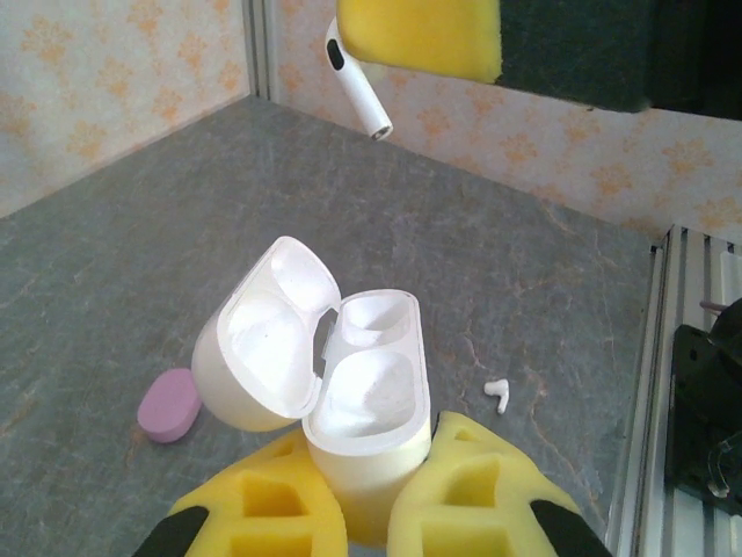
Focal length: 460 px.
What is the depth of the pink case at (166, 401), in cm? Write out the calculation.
Real size ~ 4.5 cm
Endpoints: (148, 391), (195, 418)
Size in the image = sqrt((195 - 148)**2 + (418 - 391)**2) = 54 px
Distance = focal length * real size / size in the image = 460 * 4.5 / 54 = 38.3 cm
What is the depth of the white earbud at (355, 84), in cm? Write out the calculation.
Real size ~ 2.9 cm
Endpoints: (327, 31), (384, 138)
Size in the image = sqrt((384 - 327)**2 + (138 - 31)**2) = 121 px
Distance = focal length * real size / size in the image = 460 * 2.9 / 121 = 11.0 cm
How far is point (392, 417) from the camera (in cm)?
7.6
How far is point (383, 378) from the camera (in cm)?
8.2
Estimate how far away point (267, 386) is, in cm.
7.0
